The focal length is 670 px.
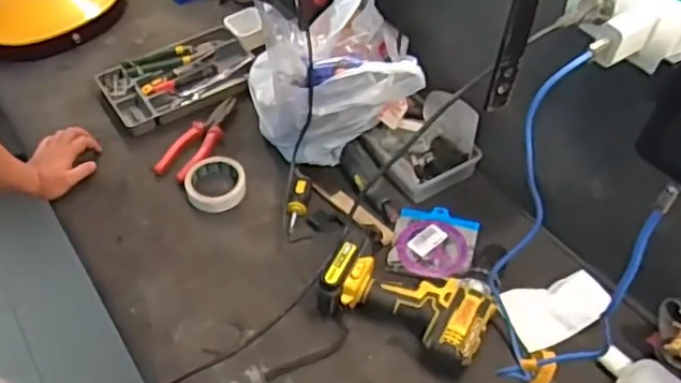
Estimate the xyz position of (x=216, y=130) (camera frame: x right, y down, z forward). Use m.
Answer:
(-0.210, -0.103, 1.115)

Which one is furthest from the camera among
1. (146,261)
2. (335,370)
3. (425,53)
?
(425,53)

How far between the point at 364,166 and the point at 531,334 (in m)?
0.33

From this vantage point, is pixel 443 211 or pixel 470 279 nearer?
pixel 470 279

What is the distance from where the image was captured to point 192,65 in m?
1.25

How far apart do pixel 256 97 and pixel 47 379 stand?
100.6cm

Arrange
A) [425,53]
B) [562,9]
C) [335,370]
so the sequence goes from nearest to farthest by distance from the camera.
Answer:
1. [562,9]
2. [335,370]
3. [425,53]

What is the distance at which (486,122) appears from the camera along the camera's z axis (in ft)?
3.24

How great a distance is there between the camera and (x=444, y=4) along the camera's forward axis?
100.2cm

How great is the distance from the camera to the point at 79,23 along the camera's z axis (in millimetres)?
1293

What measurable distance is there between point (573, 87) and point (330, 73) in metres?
0.29

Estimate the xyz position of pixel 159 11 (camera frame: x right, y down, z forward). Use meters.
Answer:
(-0.386, -0.383, 1.397)

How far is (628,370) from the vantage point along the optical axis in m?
0.83

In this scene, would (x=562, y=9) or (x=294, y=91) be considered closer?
(x=562, y=9)

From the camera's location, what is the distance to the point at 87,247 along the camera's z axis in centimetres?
96.3

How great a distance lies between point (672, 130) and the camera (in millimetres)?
477

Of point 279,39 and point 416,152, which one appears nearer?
point 279,39

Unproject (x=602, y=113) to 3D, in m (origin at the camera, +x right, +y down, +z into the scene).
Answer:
(0.283, -0.086, 0.798)

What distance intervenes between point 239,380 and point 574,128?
509mm

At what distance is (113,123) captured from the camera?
3.733 ft

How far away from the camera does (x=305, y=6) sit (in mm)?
1191

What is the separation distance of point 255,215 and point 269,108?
0.17m

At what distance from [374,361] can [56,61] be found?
2.891 ft
